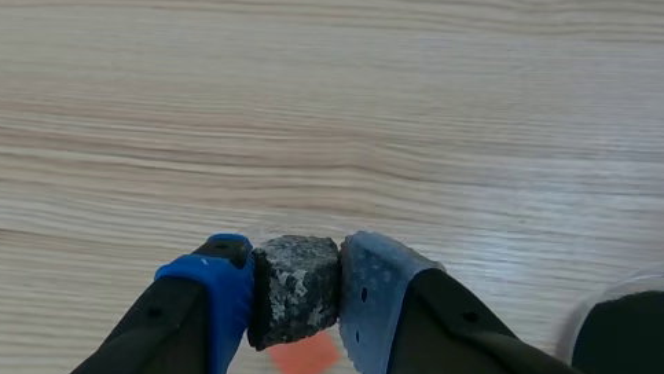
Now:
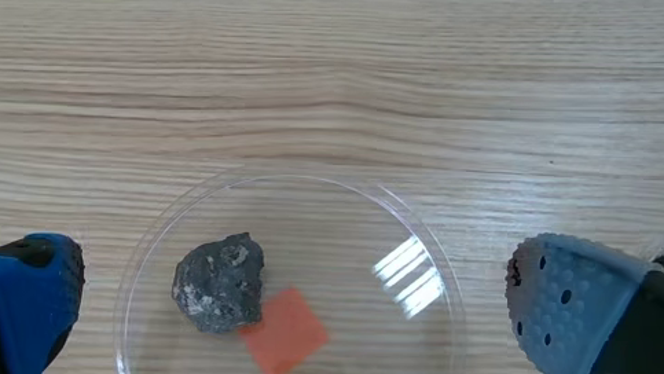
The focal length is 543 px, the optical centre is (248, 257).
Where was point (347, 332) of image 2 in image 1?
hidden
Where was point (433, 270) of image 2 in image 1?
hidden
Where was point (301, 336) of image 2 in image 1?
[316, 352]
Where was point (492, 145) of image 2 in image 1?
[475, 205]
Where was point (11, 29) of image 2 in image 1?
[90, 94]
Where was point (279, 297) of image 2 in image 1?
hidden
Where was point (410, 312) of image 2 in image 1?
hidden
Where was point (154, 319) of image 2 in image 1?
hidden
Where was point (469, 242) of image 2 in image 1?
hidden
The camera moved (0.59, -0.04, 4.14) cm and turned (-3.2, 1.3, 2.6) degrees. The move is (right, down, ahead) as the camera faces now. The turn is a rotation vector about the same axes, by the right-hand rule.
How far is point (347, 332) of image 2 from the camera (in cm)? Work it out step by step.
Same point in image 1: hidden, so can't triangulate
Depth ≈ 15.5 cm
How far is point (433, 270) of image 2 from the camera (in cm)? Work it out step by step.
Same point in image 1: hidden, so can't triangulate
Depth ≈ 15.7 cm
